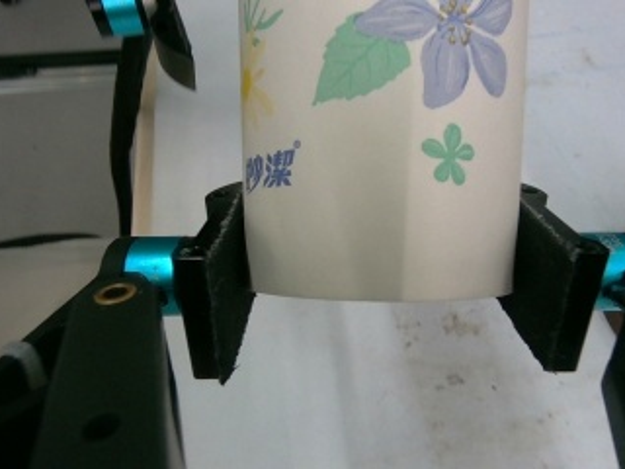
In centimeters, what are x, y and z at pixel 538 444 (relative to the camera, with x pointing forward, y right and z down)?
(20.6, 11.3, 10.6)

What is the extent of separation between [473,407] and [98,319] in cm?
20.5

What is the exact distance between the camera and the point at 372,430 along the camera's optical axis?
21.3 centimetres

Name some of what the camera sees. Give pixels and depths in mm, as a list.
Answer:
- cup wall [383, 147]: 73 mm

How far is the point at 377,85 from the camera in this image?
0.071m

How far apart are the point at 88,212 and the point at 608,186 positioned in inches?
41.83

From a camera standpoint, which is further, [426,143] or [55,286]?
[55,286]

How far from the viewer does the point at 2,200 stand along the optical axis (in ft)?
3.511

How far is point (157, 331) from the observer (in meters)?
0.065

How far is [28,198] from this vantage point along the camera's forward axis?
1.071m

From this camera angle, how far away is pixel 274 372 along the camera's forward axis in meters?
0.231

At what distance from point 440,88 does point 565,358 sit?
5.7cm

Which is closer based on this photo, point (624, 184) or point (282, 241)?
point (282, 241)

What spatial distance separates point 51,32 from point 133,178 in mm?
1423

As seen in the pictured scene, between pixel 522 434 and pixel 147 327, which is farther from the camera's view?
pixel 522 434

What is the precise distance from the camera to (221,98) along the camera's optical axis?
13.73 inches

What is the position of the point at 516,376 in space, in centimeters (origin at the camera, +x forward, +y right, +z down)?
(22.4, 11.1, 7.7)

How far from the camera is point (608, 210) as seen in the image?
277mm
